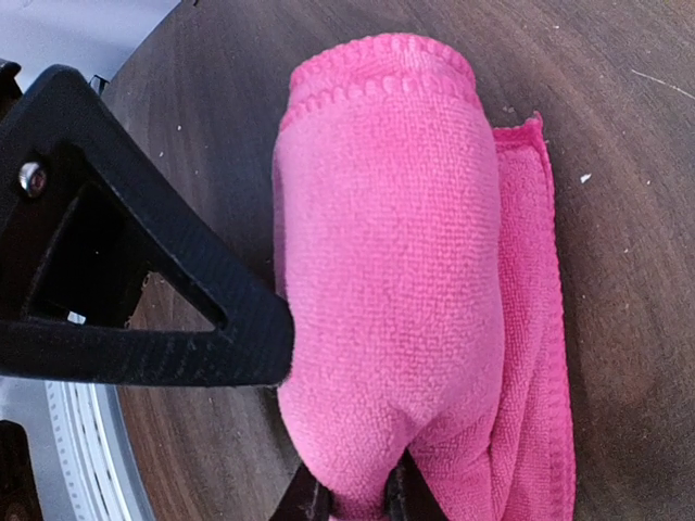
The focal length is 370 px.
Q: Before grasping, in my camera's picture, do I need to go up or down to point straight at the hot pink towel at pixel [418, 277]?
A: up
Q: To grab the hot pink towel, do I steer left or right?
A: right
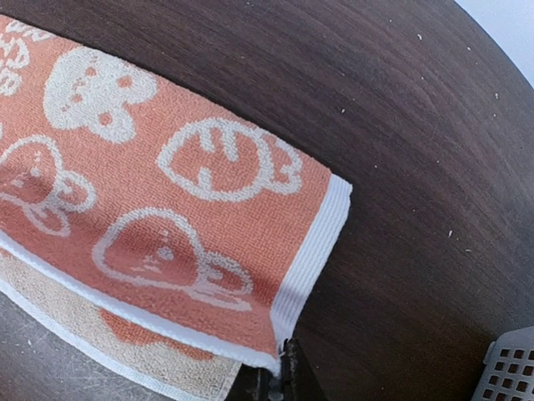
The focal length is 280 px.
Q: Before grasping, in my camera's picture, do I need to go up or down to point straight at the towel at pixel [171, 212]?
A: up
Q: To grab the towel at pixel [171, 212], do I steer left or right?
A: left
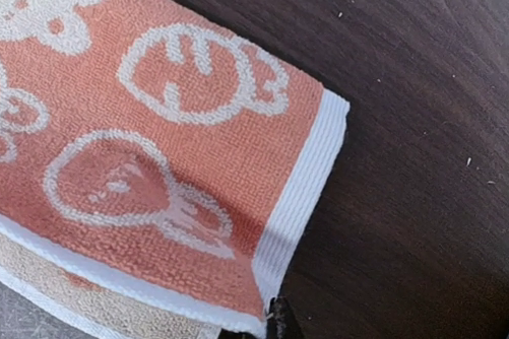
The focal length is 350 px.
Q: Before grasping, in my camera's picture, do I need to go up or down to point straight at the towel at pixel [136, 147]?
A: up
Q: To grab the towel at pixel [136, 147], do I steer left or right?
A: left
